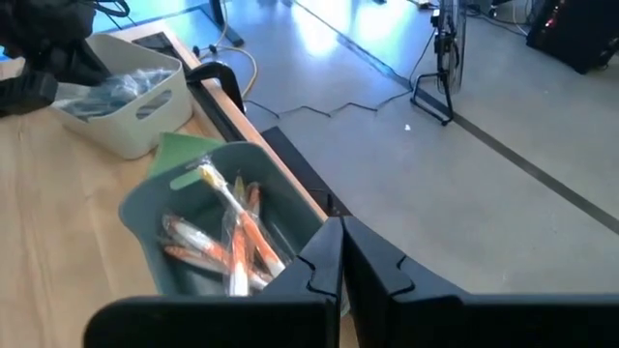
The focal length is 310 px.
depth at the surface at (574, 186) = 1.4 metres
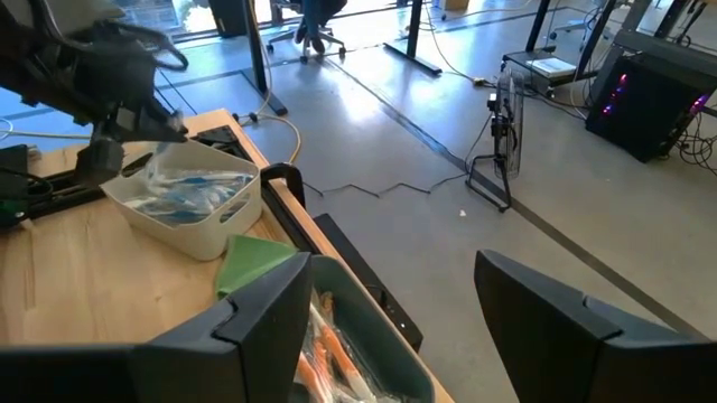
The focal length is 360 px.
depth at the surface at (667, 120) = 2.0 metres
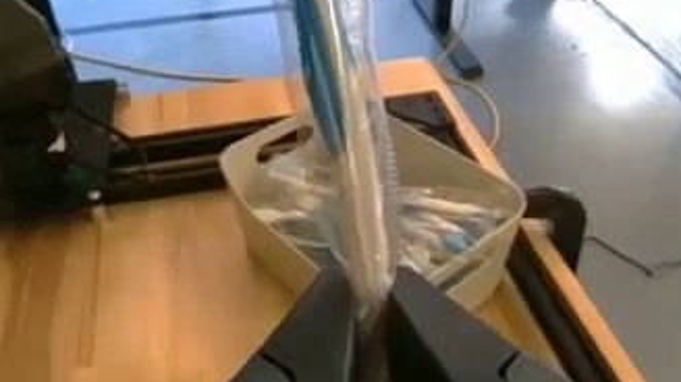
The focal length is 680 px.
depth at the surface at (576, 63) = 2.5 metres
